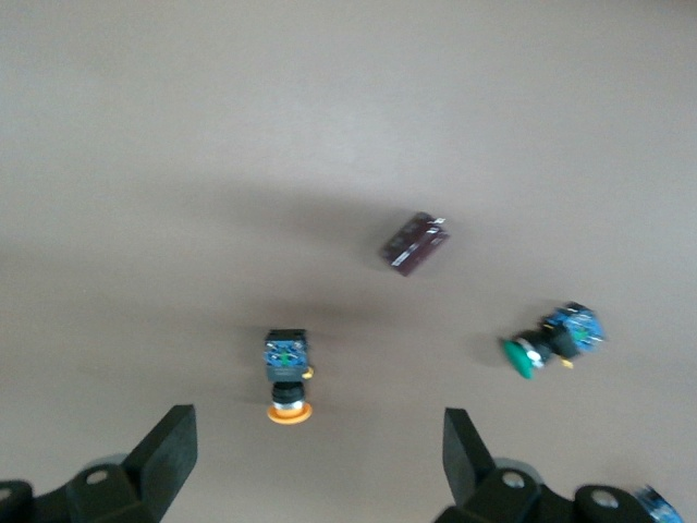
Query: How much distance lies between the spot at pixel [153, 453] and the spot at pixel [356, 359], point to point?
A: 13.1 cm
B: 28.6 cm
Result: B
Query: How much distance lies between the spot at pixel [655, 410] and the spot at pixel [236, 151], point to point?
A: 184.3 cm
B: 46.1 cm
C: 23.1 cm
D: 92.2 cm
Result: B
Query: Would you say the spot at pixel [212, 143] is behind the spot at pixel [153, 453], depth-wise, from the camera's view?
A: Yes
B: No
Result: A
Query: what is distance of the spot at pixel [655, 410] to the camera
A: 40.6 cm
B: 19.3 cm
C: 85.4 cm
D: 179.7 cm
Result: A
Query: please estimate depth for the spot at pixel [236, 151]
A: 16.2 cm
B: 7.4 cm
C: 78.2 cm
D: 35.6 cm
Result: D
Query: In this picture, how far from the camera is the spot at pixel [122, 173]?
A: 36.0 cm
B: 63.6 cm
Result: A
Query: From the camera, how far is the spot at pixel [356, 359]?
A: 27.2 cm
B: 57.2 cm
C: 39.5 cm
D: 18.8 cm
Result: C
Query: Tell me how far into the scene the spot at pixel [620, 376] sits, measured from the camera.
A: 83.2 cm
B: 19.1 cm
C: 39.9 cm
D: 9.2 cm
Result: C
